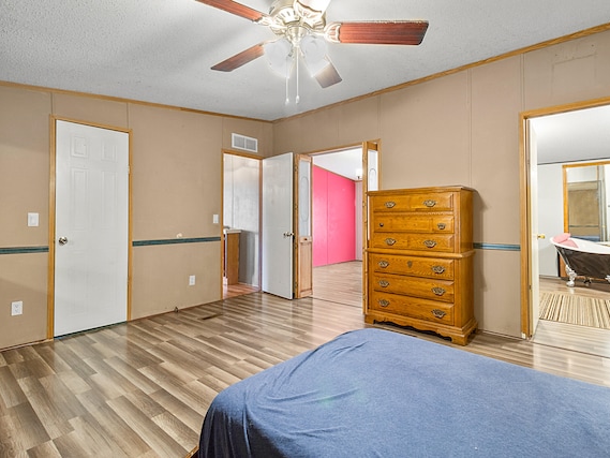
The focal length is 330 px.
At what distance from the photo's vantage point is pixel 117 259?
3.79 m

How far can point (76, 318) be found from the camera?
11.4 feet

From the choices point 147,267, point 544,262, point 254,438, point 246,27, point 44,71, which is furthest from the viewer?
point 544,262

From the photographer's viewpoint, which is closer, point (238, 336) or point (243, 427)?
point (243, 427)

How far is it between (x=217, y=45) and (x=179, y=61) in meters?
0.49

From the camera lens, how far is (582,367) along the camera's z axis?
8.39 ft

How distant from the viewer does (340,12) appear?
2.36 metres

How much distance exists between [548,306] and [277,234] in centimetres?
375

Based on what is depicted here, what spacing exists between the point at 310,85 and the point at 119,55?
187cm

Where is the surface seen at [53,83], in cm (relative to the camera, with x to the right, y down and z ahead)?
(-248, -143, 328)

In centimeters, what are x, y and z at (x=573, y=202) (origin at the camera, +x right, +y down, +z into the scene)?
(532, -53, 659)

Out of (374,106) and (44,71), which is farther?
(374,106)

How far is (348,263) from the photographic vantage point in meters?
9.20

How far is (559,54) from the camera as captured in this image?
2863 mm

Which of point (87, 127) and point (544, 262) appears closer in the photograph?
point (87, 127)

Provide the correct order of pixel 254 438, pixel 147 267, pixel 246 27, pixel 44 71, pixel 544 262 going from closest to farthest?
1. pixel 254 438
2. pixel 246 27
3. pixel 44 71
4. pixel 147 267
5. pixel 544 262

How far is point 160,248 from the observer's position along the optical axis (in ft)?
13.6

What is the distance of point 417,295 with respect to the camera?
3.28 m

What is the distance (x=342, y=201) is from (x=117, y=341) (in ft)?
23.6

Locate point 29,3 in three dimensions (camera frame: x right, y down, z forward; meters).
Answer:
(-1.81, -1.48, 2.20)

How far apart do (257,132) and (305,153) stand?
2.88 feet

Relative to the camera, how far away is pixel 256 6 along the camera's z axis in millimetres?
2287

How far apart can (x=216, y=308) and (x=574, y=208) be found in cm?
704
